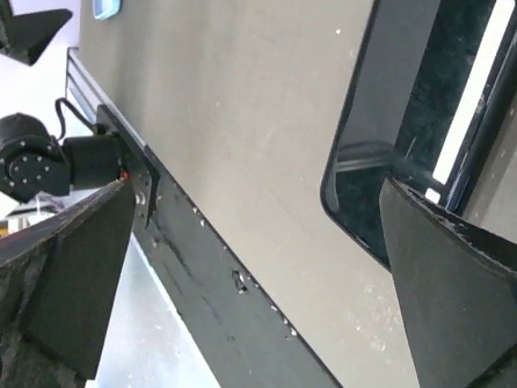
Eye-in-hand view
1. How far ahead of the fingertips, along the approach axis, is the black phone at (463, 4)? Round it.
7 cm
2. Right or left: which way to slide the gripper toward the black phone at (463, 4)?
right
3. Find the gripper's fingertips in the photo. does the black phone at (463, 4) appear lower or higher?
higher
